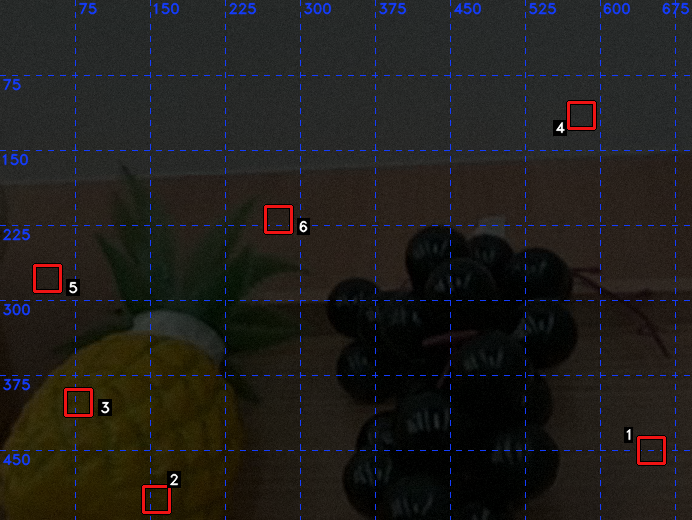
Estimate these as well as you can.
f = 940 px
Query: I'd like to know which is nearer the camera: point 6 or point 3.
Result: Point 3
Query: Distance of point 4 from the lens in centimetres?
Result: 46.2 cm
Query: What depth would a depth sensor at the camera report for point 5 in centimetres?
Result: 44.2 cm
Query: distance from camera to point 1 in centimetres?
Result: 28.0 cm
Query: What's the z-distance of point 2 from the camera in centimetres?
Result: 24.4 cm
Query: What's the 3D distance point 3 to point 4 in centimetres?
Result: 30.0 cm
